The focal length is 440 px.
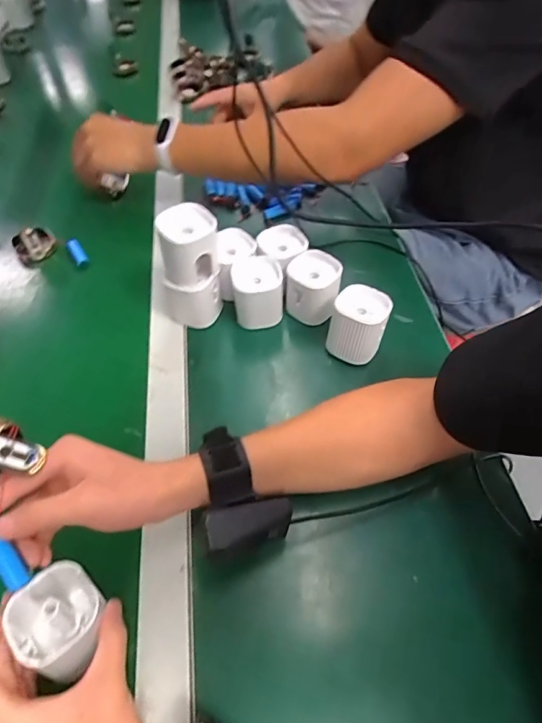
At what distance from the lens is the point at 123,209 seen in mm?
704

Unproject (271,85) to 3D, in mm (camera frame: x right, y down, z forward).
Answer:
(0, -520, 819)

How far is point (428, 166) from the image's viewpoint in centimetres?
61.3

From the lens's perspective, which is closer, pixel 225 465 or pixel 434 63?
pixel 225 465

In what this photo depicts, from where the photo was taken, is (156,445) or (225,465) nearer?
(225,465)

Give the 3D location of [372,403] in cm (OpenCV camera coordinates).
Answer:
(8.7, 3.5, 37.0)

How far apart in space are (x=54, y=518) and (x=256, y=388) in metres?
0.255

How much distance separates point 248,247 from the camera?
51.6 centimetres

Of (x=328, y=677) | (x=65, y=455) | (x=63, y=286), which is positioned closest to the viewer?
(x=65, y=455)

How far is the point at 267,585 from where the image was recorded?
0.374 m

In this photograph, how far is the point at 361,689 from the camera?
1.102 ft

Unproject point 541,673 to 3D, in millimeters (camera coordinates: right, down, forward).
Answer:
(195, 225, 314)

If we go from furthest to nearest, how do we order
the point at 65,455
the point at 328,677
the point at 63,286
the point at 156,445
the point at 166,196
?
the point at 166,196
the point at 63,286
the point at 156,445
the point at 328,677
the point at 65,455

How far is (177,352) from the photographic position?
0.501 meters

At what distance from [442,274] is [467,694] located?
0.570 metres

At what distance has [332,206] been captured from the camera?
0.662 m

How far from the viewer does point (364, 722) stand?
323mm

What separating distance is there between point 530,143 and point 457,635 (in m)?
0.611

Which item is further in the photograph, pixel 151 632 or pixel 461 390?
pixel 151 632

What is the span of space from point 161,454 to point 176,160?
394mm

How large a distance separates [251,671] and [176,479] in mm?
164

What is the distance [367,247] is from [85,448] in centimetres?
44.5

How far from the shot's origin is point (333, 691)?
1.100ft
